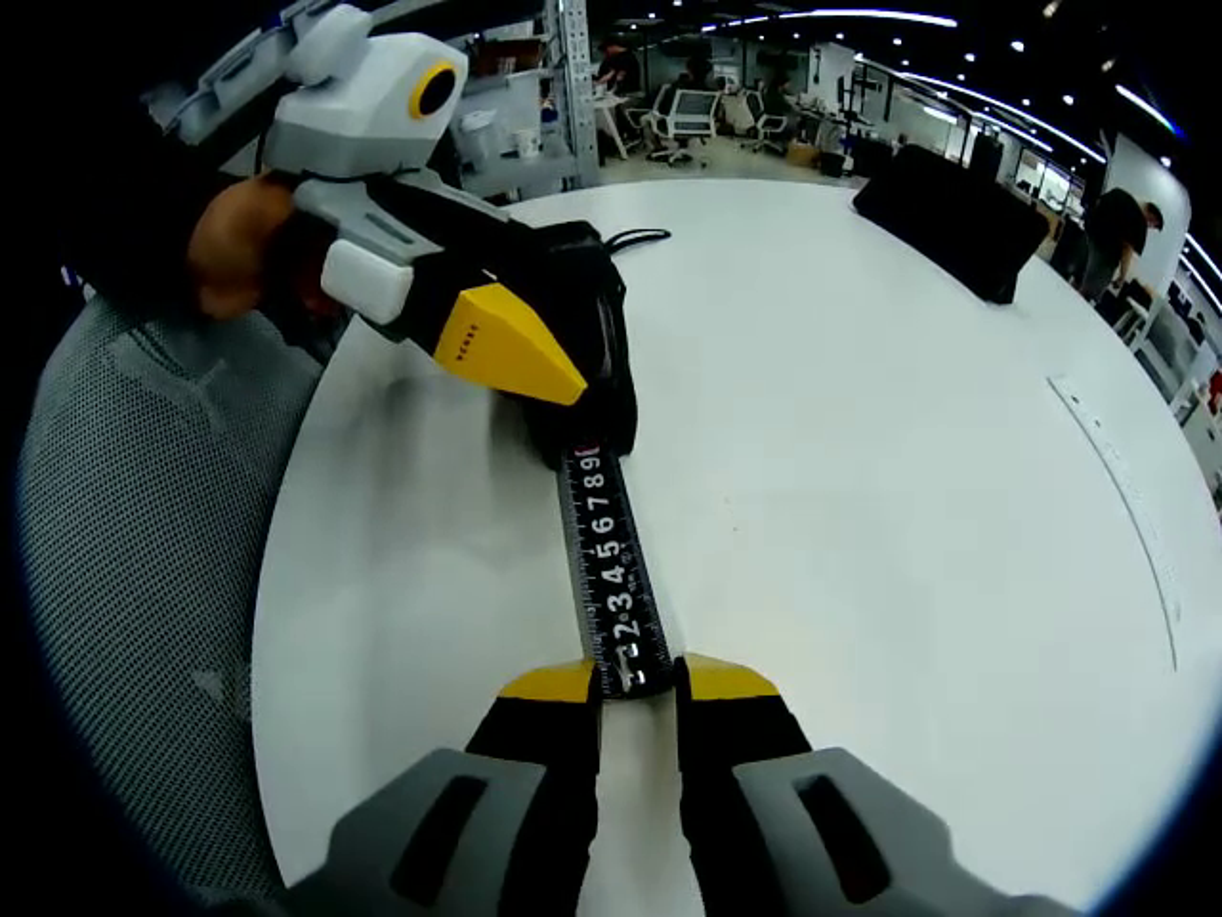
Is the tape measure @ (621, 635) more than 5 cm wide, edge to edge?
Nope
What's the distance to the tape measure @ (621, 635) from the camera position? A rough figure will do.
The tape measure @ (621, 635) sits about 12 cm away.
